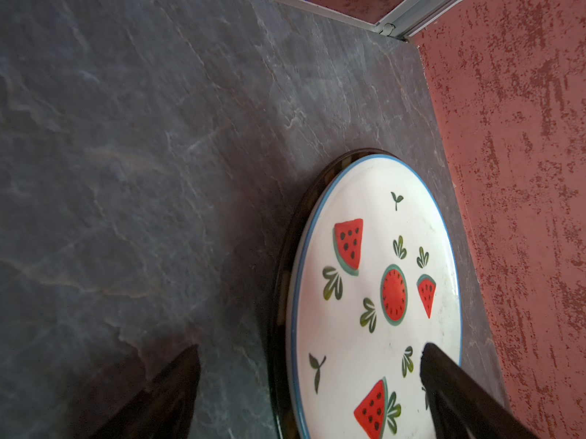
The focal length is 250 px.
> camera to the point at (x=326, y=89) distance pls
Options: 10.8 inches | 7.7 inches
7.7 inches
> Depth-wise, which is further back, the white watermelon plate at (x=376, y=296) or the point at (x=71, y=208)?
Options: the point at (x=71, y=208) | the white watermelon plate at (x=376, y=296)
the white watermelon plate at (x=376, y=296)
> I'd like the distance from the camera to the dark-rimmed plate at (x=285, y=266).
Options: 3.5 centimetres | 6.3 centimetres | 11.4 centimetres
11.4 centimetres
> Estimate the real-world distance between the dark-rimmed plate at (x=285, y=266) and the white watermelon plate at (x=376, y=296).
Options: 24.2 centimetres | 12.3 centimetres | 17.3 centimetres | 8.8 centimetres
8.8 centimetres
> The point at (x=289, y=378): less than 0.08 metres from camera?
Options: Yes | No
No
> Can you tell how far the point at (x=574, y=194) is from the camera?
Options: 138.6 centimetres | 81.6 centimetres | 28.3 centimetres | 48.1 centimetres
28.3 centimetres
